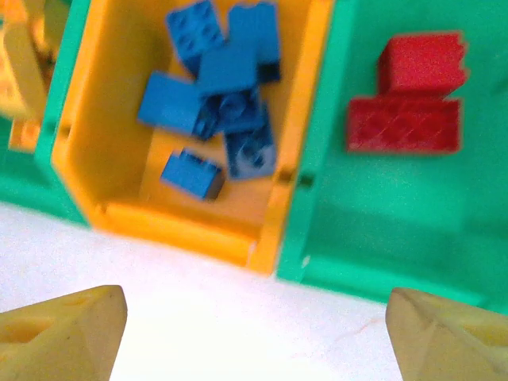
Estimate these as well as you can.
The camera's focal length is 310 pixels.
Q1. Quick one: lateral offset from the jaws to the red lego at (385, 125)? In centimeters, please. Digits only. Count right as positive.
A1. 7.8

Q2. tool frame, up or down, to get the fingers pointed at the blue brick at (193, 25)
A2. up

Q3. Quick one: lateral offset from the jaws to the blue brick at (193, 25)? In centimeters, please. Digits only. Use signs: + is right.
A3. -3.9

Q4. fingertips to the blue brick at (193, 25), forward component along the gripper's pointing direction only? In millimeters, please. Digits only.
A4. 145

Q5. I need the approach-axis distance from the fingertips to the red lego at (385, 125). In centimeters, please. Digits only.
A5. 11.8

